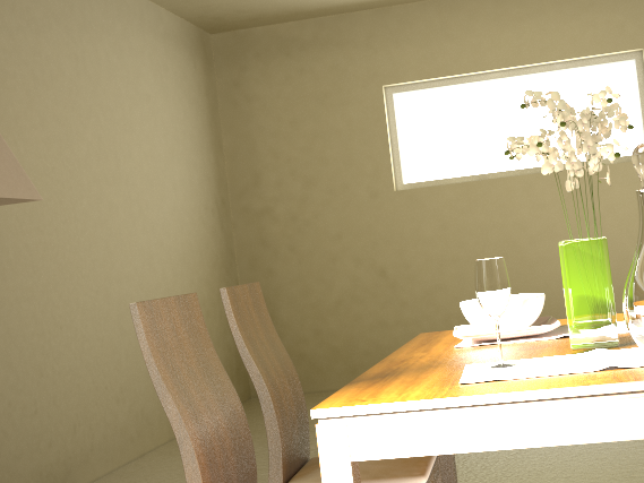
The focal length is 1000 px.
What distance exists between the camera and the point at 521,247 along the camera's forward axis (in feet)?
25.3

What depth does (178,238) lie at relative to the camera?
7.12 metres

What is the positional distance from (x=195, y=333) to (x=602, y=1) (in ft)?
19.7

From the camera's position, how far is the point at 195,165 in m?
7.60

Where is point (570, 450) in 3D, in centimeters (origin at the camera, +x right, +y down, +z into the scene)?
(121, 102, 482)

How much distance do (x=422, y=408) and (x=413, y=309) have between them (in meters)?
6.13

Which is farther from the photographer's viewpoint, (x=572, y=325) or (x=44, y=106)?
(x=44, y=106)

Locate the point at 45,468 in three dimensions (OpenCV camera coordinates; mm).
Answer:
(-1369, 1132, 5110)

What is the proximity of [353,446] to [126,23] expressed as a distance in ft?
17.5

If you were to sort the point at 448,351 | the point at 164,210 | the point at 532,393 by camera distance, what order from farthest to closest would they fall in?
the point at 164,210 → the point at 448,351 → the point at 532,393

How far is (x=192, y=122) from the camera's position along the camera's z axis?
7.66 meters

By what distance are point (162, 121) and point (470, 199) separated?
7.97 feet

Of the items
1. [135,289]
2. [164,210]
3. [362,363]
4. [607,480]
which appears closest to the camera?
[607,480]

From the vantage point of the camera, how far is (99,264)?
591cm

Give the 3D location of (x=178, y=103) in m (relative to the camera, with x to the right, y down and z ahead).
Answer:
(-1.04, -1.01, 7.41)

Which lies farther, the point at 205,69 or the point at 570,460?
the point at 205,69

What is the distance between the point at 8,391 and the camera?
4868 mm

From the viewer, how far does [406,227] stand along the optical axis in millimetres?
7916

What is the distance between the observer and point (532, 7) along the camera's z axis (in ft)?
25.1

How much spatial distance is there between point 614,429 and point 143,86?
5.54m

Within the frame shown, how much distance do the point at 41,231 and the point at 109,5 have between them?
183 centimetres

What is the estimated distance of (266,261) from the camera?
8197 millimetres

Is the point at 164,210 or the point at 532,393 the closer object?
the point at 532,393
